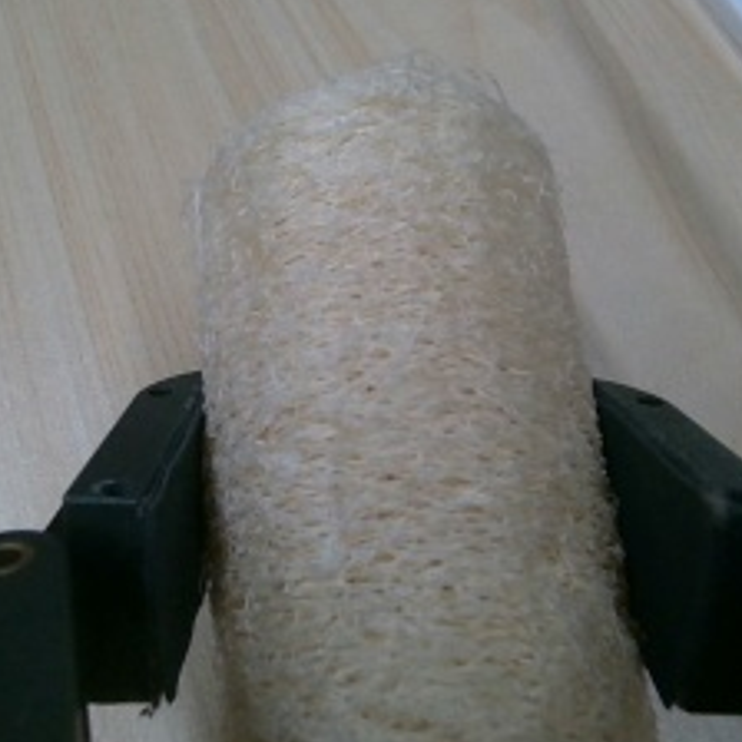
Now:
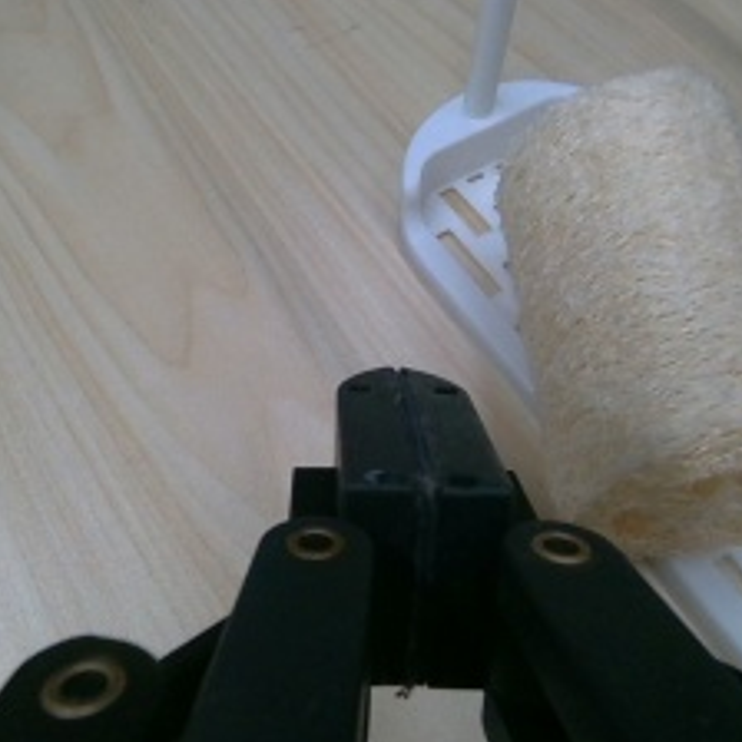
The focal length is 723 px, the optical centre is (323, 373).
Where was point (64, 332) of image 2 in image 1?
out of view
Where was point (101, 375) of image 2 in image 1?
out of view
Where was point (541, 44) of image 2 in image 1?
out of view
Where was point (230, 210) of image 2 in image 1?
out of view
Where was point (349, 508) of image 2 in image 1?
on the gripper
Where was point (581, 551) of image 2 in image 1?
on the gripper
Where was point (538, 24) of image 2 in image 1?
out of view
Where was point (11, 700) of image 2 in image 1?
on the gripper
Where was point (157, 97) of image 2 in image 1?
out of view
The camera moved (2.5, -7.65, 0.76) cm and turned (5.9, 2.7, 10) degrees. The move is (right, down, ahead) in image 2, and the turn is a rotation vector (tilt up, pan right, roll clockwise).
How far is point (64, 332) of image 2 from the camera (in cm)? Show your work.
Match in image 1: out of view, so can't triangulate
Depth by eye: about 17.3 cm
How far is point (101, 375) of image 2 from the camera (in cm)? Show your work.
Match in image 1: out of view, so can't triangulate
Depth by eye: about 16.7 cm
